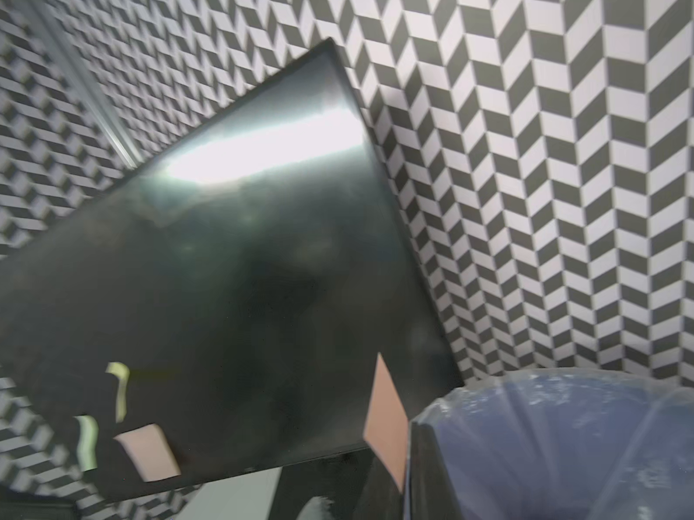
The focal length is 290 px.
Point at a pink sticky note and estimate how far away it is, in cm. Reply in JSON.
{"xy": [146, 446], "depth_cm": 39.5}
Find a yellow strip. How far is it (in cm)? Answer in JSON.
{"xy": [116, 368], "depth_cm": 36.3}
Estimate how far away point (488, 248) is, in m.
0.366
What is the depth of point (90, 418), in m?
0.403
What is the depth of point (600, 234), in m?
0.300
